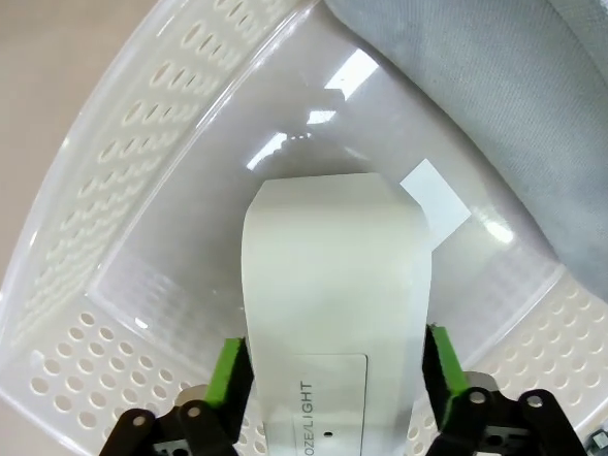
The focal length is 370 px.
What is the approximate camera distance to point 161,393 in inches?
6.03

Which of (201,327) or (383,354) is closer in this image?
(383,354)

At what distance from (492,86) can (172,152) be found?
0.400 ft

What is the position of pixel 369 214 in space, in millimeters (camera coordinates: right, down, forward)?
(17, -4, 98)

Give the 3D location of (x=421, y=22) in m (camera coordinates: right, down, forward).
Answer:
(0.035, -0.062, 0.097)

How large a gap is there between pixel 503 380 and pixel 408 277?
12.7 cm

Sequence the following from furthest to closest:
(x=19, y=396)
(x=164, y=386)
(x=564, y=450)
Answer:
(x=164, y=386) > (x=19, y=396) > (x=564, y=450)

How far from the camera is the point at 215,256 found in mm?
163

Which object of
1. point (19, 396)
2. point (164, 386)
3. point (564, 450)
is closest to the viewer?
point (564, 450)

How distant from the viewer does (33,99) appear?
13.7 centimetres

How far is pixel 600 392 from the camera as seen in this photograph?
0.116 meters

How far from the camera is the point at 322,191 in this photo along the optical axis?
0.112 metres

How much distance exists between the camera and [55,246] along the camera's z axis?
0.098 m

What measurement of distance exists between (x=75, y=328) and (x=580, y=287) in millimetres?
247

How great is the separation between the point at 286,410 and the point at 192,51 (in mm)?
110

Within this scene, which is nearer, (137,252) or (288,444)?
(288,444)

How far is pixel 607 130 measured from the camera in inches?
3.13

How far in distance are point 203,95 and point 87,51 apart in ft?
0.217

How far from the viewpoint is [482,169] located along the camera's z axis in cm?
15.4

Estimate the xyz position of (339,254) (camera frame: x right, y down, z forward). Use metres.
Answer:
(0.009, 0.007, 0.094)

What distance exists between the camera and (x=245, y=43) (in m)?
0.120

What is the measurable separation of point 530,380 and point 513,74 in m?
0.145

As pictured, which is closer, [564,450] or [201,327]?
[564,450]
